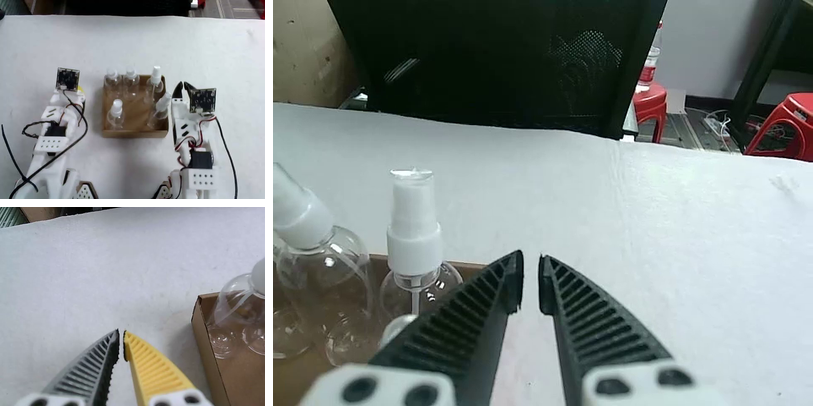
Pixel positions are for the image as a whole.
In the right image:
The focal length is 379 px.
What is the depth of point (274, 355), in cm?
24.4
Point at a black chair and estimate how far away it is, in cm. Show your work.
Position in the image: (510, 69)
Edges: (359, 69), (642, 69)
Apparent size = 642 - 359 = 283 px
True size ≈ 44.3 cm
Distance = focal length * true size / apparent size = 379 * 44.3 / 283 = 59.3 cm
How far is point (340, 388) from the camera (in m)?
0.069
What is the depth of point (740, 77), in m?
2.129
